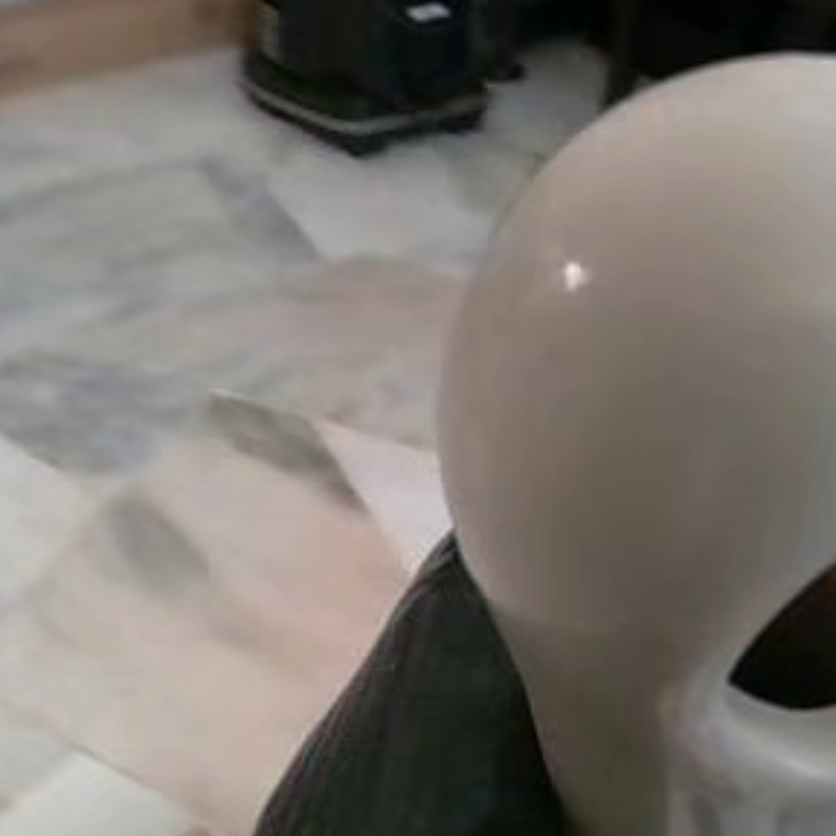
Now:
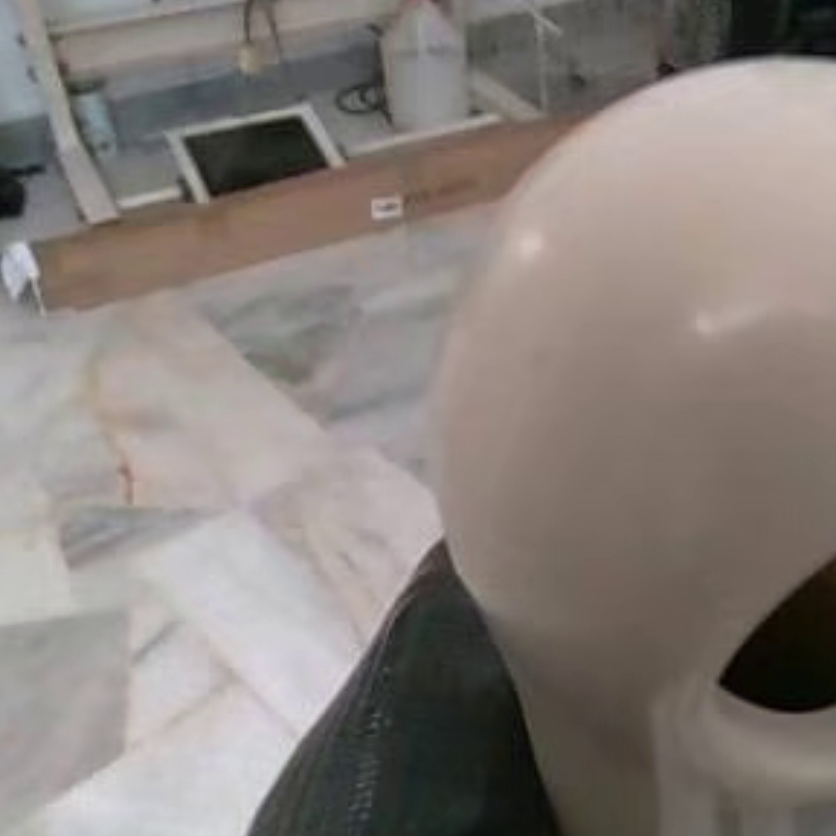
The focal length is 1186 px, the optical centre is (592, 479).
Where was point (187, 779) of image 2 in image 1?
out of view
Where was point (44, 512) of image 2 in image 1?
out of view
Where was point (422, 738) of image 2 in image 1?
on the gripper
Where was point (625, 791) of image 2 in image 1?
on the gripper
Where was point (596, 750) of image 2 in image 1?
on the gripper
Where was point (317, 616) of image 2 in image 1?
out of view
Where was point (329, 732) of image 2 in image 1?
on the gripper
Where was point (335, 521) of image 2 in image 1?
out of view
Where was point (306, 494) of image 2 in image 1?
out of view
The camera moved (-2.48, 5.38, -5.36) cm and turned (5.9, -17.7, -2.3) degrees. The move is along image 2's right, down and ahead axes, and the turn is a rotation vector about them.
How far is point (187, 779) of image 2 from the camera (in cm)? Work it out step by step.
Same point in image 1: out of view, so can't triangulate
Depth by eye ≈ 102.9 cm
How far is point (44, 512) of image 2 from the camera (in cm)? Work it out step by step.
Same point in image 1: out of view, so can't triangulate
Depth by eye ≈ 132.1 cm
